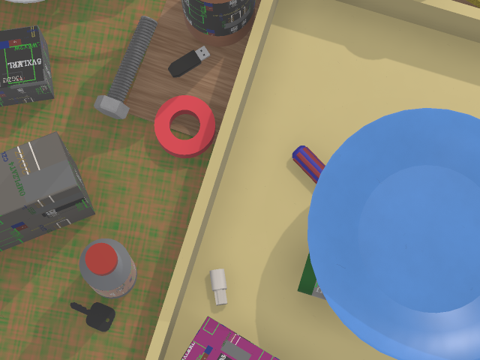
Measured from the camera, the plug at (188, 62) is 1.54 metres away.
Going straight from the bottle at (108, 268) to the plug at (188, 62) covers 0.27 metres.
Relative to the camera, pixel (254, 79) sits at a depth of 1.54 metres.
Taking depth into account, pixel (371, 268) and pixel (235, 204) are 0.17 metres apart.
